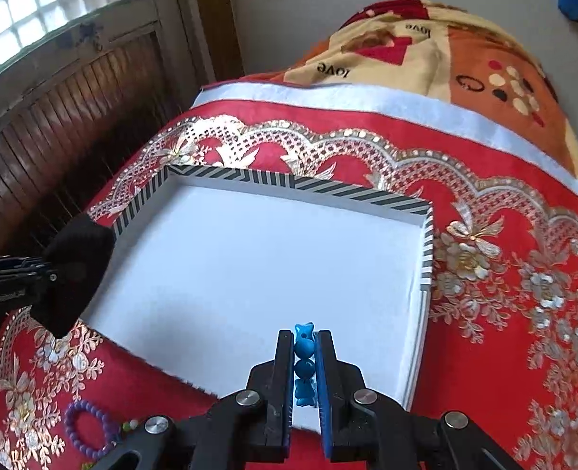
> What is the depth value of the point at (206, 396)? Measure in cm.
I'd estimate 20.1 cm.
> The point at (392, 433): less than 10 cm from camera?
yep
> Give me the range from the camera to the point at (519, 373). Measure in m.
It's roughly 0.175 m from the lens.
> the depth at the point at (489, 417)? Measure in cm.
15.8 cm or so.
